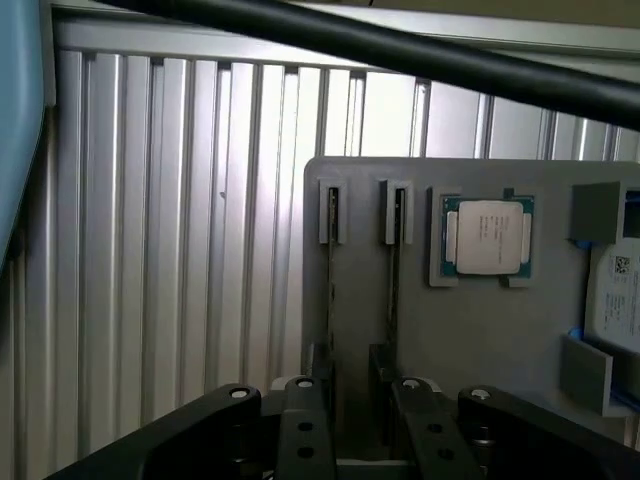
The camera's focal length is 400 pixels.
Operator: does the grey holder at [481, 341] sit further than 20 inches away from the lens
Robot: no
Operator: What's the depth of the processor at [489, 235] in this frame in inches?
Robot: 8.8 inches
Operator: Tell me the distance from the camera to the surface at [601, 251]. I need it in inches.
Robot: 8.8 inches
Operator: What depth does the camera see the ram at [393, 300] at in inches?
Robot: 9.2 inches
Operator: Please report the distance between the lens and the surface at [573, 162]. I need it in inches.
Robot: 9.3 inches
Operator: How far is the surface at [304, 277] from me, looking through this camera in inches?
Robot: 9.4 inches
